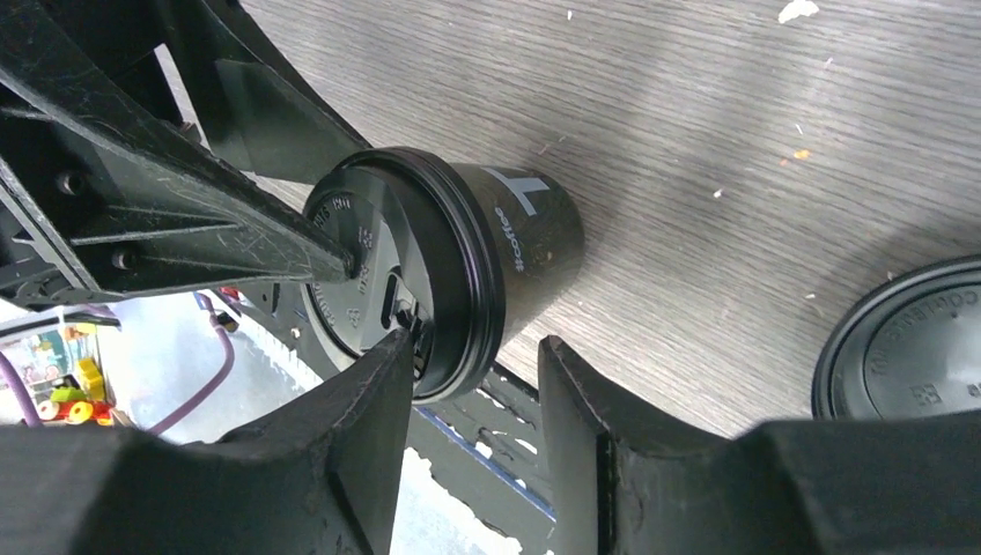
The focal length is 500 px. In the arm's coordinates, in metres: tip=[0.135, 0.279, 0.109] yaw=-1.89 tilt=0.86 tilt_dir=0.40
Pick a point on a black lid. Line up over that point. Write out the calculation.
Black lid: pixel (900, 357)
Where the gripper would land: (479, 341)
Gap right in the image ≈ 0.103 m
Gap up in the image ≈ -0.007 m
Image right, in the arm's axes = (cos(yaw), sin(yaw)) = (cos(-1.89), sin(-1.89)) = (-0.314, -0.949)
Image up, in the arm's axes = (-sin(yaw), cos(yaw)) = (0.949, -0.314)
Move = gap right · image right + gap up · image up = 0.103 · (-0.314, -0.949) + (-0.007) · (0.949, -0.314) = (-0.039, -0.096) m
Goal = tip + move = (0.135, 0.279) + (-0.039, -0.096) = (0.096, 0.183) m
Length of the move = √((-0.039)² + (-0.096)²) = 0.104 m
Lined up already (within 0.02 m)? 0.104 ≥ 0.02, so no
